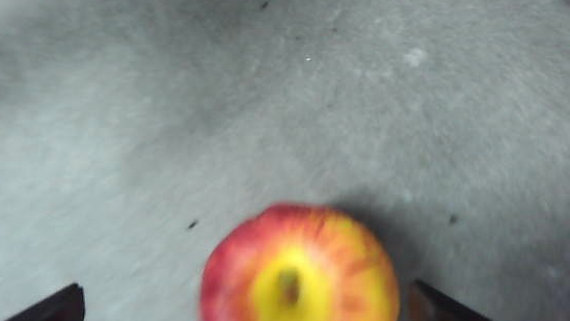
The distance separating the apple located at (298, 304) from the fingertips is 0.039 metres.
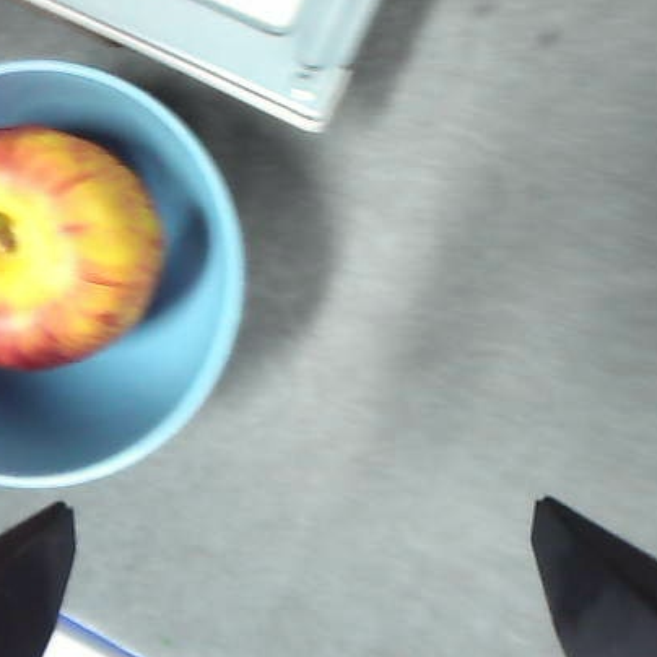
The distance separating the apple located at (25, 236) from the fingertips is 0.124 metres.
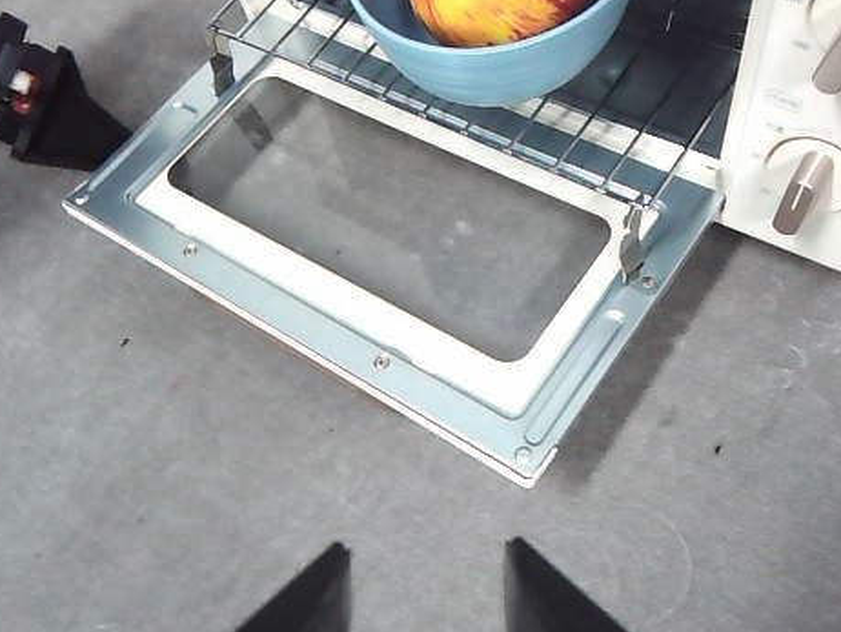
The distance separating the blue bowl located at (508, 73) from the fingertips is 0.243 metres.
